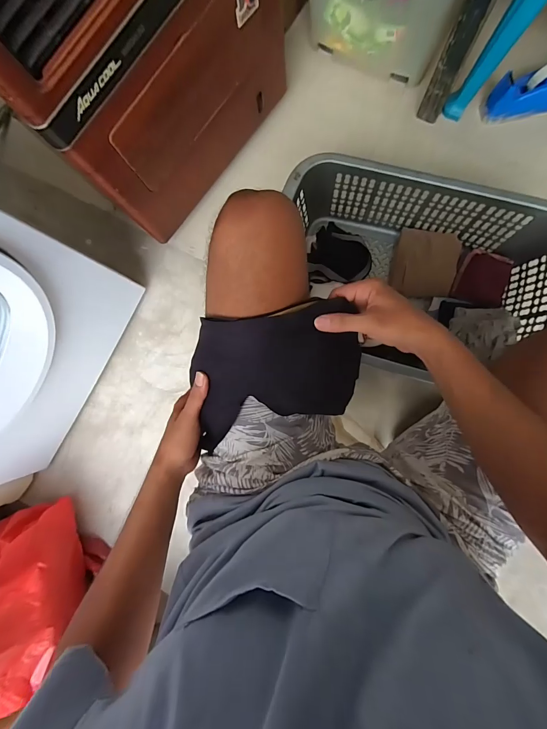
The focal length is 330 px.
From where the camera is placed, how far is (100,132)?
0.56 m

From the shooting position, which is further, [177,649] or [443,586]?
[443,586]

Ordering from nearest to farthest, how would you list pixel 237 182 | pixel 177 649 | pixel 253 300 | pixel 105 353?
pixel 177 649 < pixel 253 300 < pixel 105 353 < pixel 237 182

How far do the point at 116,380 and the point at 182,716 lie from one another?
0.87 meters

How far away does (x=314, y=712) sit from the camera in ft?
0.58

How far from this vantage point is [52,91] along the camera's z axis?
467 mm

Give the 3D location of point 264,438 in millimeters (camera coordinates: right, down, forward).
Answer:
(-11, 92, 412)

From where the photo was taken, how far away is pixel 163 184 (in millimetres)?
745

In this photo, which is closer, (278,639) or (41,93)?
(278,639)

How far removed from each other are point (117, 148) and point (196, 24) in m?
0.24

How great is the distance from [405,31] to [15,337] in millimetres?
1099

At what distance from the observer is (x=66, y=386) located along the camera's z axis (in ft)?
2.66

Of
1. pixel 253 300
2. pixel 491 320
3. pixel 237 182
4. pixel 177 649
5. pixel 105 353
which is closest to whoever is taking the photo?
pixel 177 649

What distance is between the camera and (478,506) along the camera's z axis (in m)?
0.41

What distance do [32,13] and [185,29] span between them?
9.78 inches

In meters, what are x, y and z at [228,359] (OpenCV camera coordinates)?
(-0.054, -0.006, 0.395)

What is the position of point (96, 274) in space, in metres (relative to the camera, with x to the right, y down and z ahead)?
(-0.392, -0.198, 0.732)

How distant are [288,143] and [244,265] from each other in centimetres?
95.7

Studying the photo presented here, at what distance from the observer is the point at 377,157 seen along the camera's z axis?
3.451 feet

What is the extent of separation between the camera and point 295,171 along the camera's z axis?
2.327 ft

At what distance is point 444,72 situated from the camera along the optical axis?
75.0cm

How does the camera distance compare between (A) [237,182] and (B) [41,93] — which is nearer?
(B) [41,93]

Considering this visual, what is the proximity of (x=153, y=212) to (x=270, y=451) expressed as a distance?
654 millimetres
